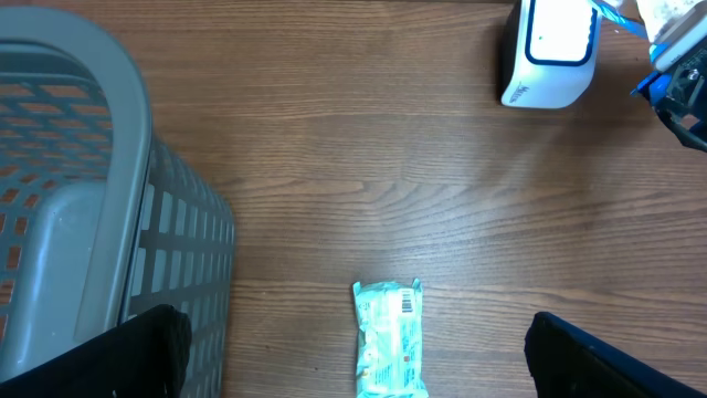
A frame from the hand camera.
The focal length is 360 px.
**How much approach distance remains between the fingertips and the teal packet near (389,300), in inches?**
Approximately 9.3 in.

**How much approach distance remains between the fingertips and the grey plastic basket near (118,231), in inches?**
Approximately 2.3 in.

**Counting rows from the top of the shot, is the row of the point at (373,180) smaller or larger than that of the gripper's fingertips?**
The row number is smaller for the point at (373,180).

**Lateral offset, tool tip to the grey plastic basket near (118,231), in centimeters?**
10.0 cm to the left, roughly.

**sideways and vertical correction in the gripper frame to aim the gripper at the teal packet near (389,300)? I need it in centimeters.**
The gripper should go 3.8 cm to the right and 19.9 cm down.

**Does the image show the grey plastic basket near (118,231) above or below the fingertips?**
The grey plastic basket near (118,231) appears above the fingertips in the image.

